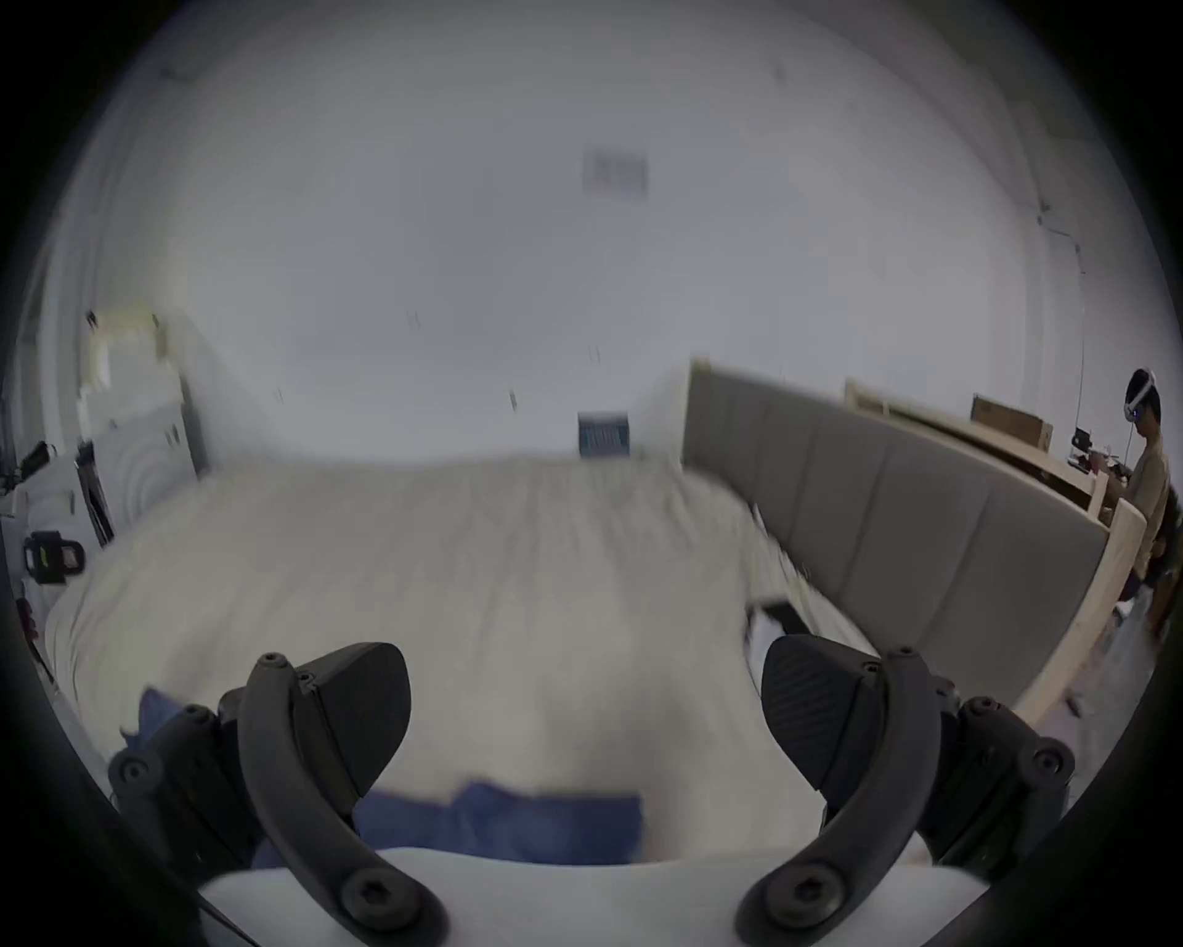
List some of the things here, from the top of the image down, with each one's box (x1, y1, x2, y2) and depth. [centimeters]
- dark blue box: [578, 414, 630, 457]; 121.8 cm
- black and white object: [744, 601, 811, 693]; 39.3 cm

